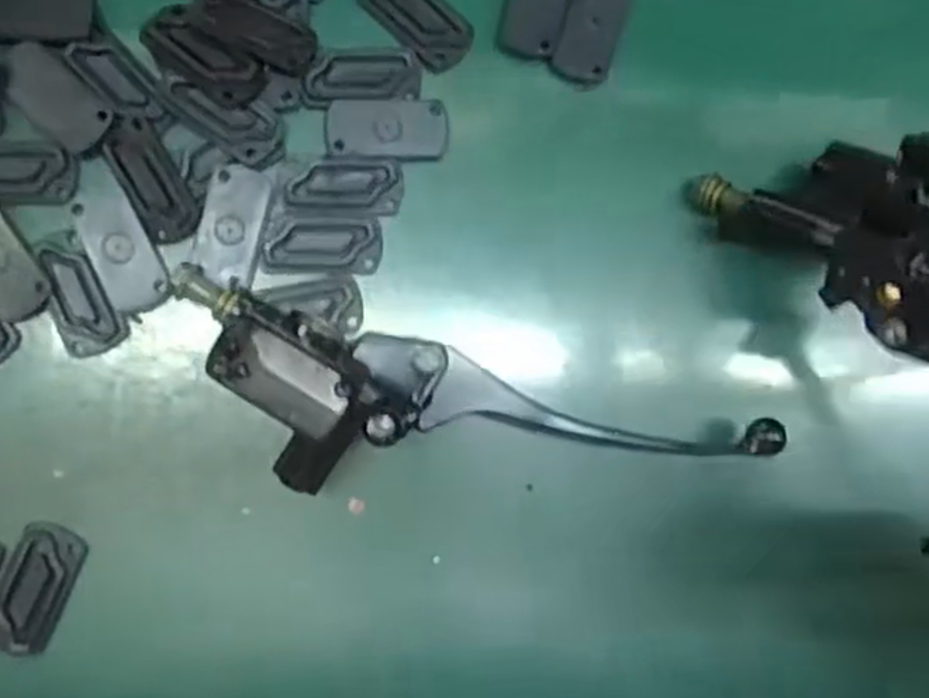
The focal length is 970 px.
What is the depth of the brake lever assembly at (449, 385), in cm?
36.0
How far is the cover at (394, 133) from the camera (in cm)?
38.4
